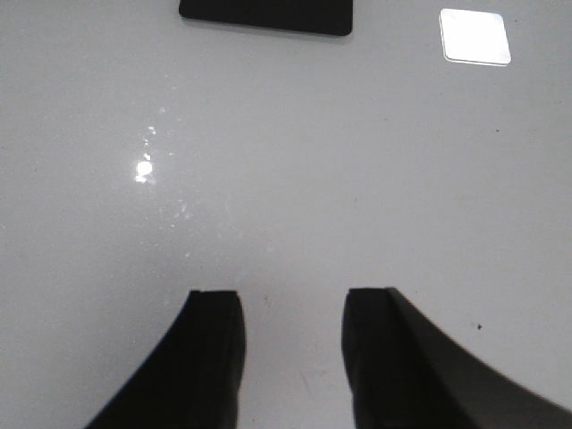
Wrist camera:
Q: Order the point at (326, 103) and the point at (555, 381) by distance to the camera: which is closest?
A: Of the point at (326, 103) and the point at (555, 381), the lower depth value goes to the point at (555, 381).
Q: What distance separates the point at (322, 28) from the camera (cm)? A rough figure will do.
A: The depth of the point at (322, 28) is 42 centimetres.
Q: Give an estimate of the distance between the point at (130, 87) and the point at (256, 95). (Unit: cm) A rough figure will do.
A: From the point at (130, 87) to the point at (256, 95) it is 11 centimetres.
